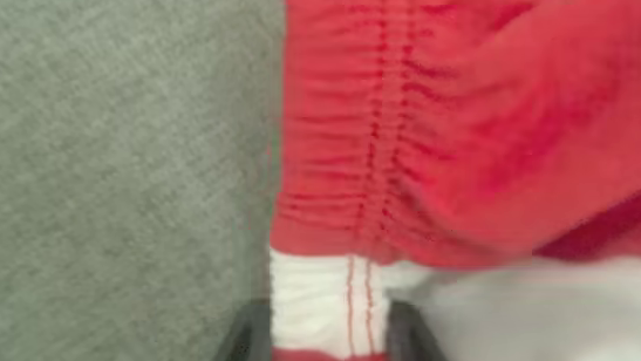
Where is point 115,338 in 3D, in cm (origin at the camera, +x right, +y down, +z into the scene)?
(-3.3, 2.5, 8.7)

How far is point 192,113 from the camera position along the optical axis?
0.103 metres

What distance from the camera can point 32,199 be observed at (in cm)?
9.1

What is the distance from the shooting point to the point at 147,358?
3.42 inches

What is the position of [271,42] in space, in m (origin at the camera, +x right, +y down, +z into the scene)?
(-0.009, -0.025, 0.112)

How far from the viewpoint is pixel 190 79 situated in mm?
105

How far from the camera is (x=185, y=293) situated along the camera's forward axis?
0.303 ft

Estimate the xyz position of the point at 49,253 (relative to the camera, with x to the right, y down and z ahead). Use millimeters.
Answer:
(-43, 11, 88)

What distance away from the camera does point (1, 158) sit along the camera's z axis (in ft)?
0.301

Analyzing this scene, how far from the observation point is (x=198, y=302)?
92mm

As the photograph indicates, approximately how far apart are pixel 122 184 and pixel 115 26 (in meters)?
0.029

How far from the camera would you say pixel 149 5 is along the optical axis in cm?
10.8

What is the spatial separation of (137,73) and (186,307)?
1.65 inches

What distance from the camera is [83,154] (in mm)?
96
